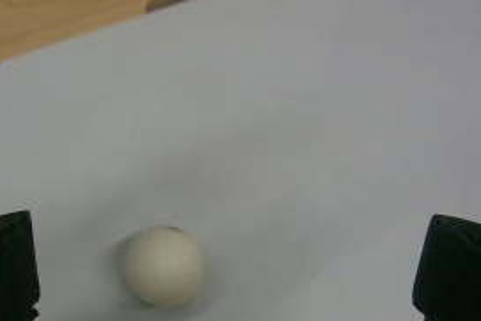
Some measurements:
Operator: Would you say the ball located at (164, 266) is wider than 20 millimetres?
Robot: Yep
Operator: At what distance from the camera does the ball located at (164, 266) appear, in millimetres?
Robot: 180
